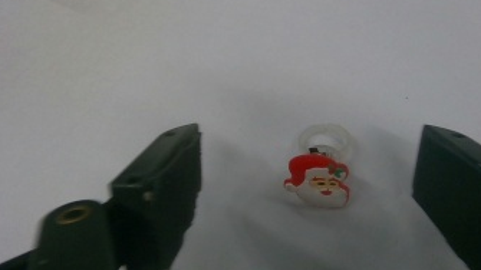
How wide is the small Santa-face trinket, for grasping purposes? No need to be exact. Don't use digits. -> two centimetres
